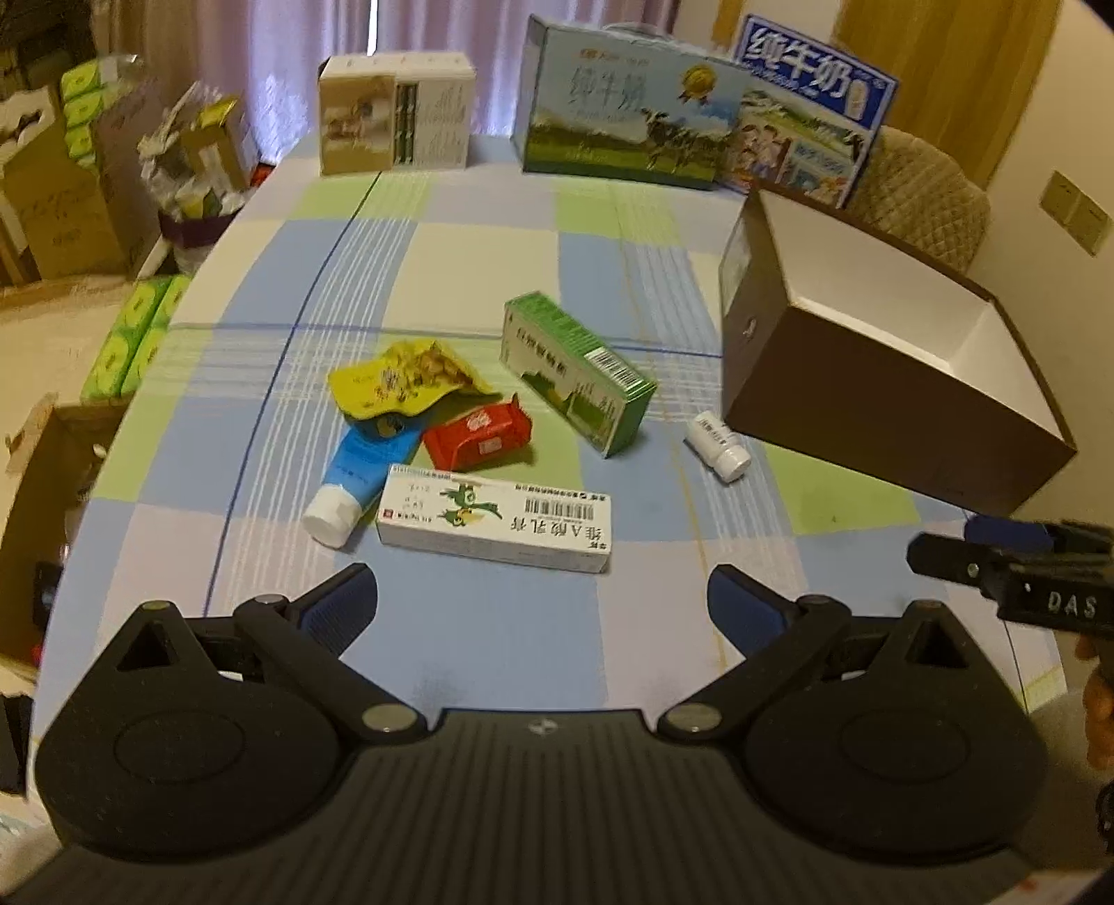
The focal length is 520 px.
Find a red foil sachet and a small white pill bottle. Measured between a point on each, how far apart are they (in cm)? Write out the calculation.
Red foil sachet: pixel (478, 437), depth ≈ 30.4 cm
Small white pill bottle: pixel (718, 446), depth ≈ 33.5 cm
Difference in the image plane ≈ 15.5 cm
Depth difference = 33.5 − 30.4 = 3.1 cm
Straight-line distance = √(difference in the image plane² + depth difference²) = √(15.5² + 3.1²) = 15.8 cm
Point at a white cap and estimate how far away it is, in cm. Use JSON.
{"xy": [332, 516], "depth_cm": 25.5}
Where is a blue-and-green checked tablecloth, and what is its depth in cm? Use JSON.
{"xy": [487, 230], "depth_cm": 49.5}
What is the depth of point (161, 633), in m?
0.07
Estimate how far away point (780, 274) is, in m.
0.31
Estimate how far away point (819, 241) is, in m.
0.46
